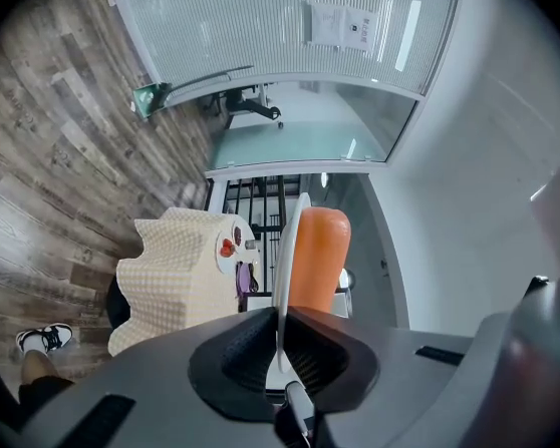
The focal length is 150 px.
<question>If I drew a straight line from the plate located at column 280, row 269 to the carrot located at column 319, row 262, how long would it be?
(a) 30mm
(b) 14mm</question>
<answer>a</answer>
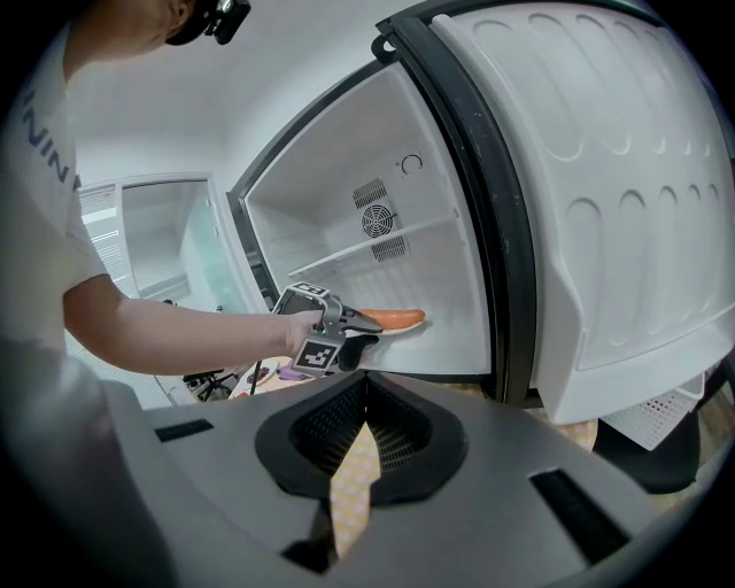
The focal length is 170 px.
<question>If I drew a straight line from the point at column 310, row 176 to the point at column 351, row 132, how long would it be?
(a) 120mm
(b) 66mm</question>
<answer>a</answer>
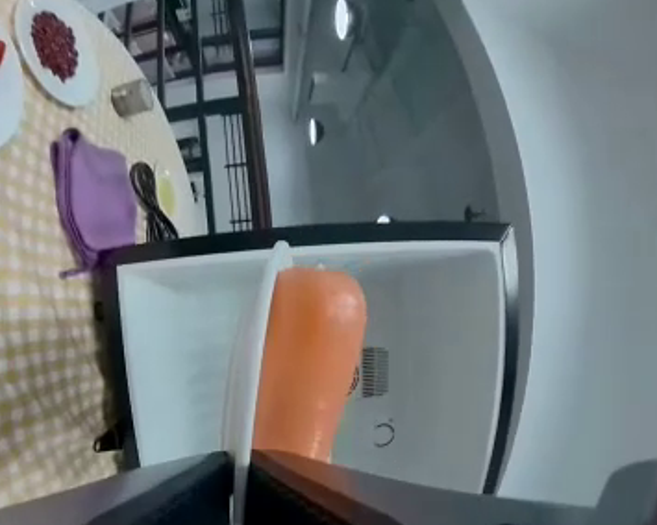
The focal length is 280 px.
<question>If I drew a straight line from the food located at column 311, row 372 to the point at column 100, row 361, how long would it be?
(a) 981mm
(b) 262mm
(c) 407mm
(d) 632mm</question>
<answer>b</answer>
